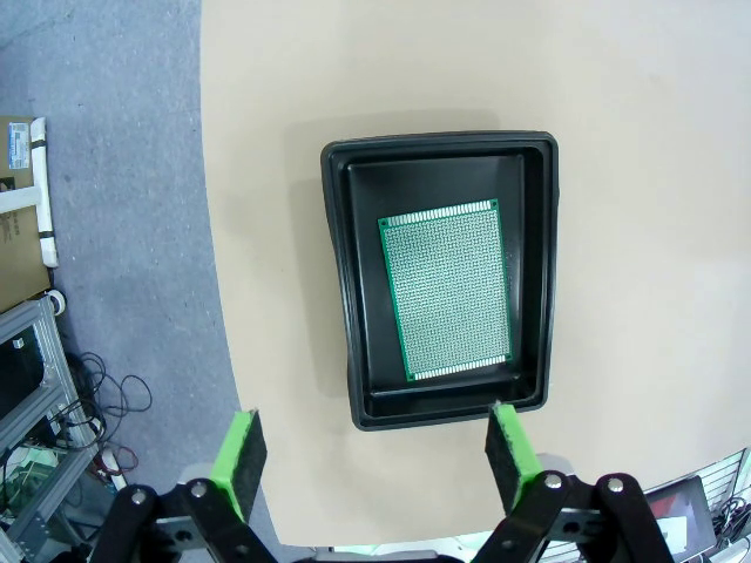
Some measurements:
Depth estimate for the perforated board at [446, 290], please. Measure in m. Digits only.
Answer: 0.282
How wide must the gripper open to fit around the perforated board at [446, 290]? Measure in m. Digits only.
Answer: 0.080
